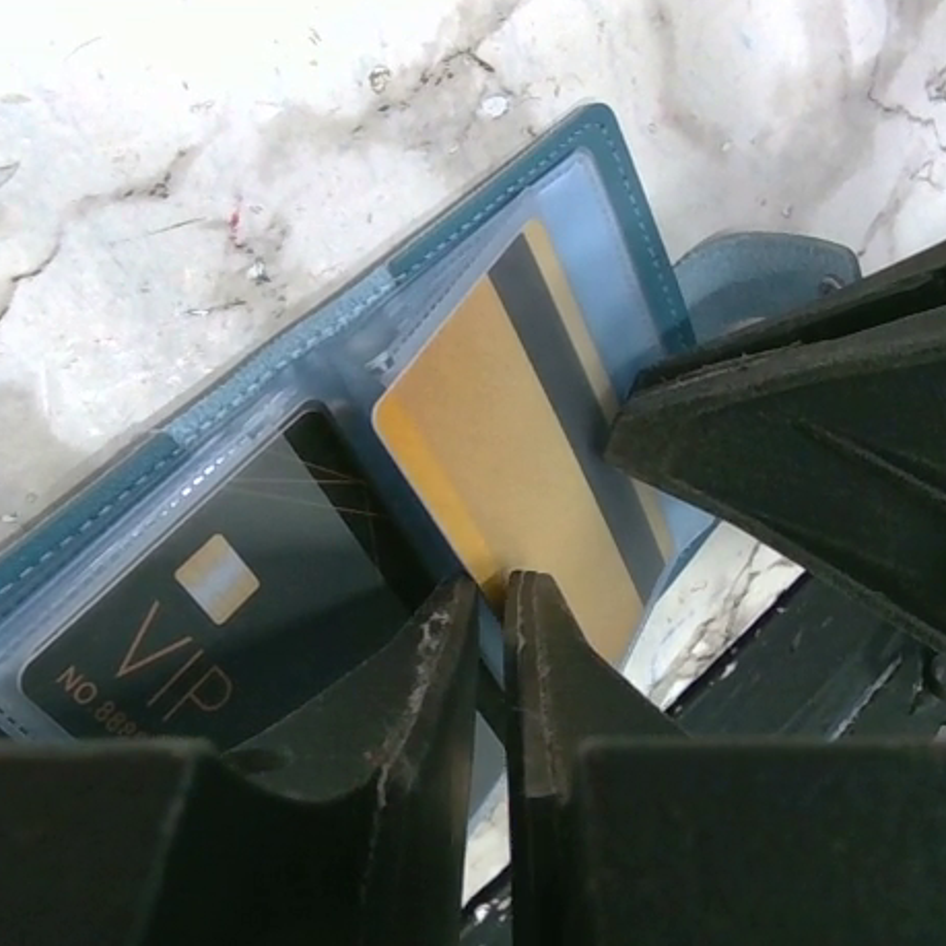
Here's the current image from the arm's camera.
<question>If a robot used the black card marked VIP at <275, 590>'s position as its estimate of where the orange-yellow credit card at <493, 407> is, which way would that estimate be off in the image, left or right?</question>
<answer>Left</answer>
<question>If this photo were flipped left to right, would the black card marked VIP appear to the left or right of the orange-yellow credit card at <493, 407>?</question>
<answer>Right</answer>
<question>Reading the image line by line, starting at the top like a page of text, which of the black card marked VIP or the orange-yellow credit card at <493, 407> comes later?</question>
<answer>The black card marked VIP</answer>
